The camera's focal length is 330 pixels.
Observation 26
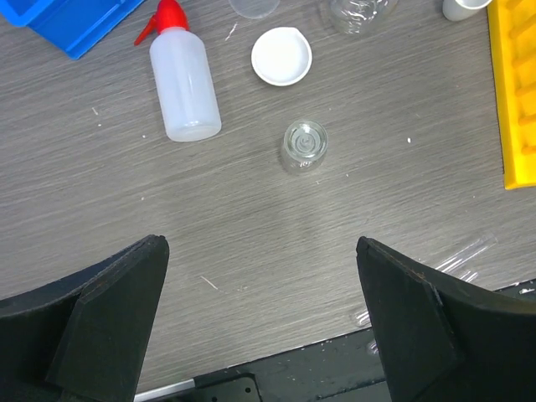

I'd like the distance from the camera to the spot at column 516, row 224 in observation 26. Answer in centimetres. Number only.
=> 36.5
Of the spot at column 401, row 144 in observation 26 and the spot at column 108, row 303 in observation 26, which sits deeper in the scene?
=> spot at column 401, row 144 in observation 26
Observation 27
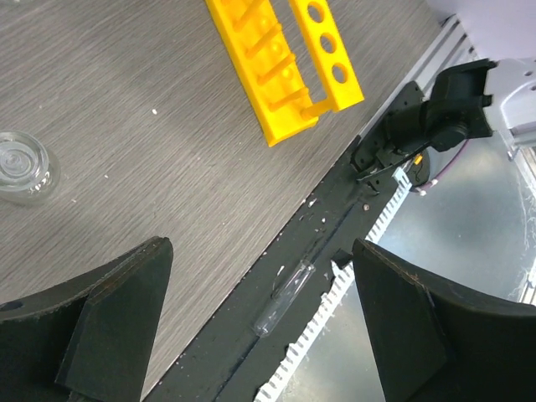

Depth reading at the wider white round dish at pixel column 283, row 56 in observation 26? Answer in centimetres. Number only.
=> 36.5
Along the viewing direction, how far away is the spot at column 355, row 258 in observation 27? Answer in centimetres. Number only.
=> 14.4
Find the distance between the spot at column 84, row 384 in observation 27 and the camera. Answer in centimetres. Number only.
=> 7.8
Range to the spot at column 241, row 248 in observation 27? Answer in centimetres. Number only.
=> 36.7
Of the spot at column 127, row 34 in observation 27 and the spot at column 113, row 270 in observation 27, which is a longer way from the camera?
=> spot at column 127, row 34 in observation 27
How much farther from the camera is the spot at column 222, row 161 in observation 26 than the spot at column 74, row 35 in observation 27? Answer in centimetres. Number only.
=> 8.2
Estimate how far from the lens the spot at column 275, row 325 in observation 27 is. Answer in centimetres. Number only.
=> 37.9
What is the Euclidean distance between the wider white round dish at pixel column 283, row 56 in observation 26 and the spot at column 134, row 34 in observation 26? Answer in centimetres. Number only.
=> 18.0
